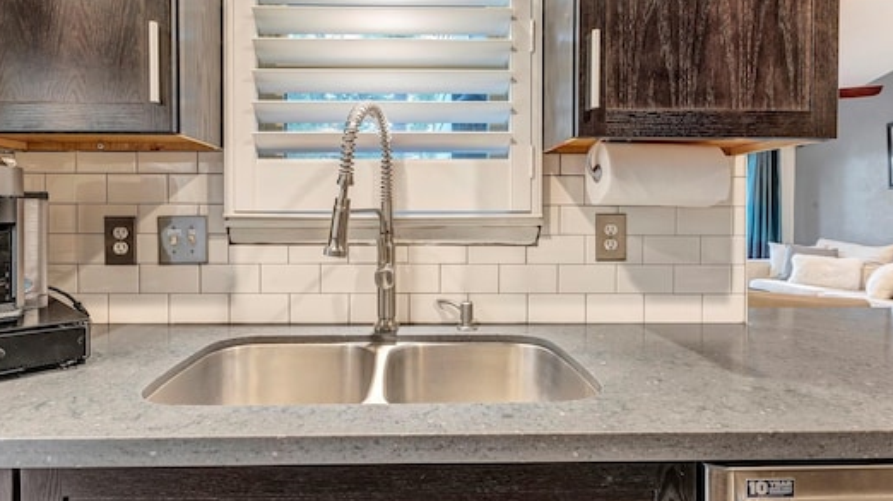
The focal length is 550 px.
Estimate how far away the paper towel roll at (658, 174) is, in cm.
116.4
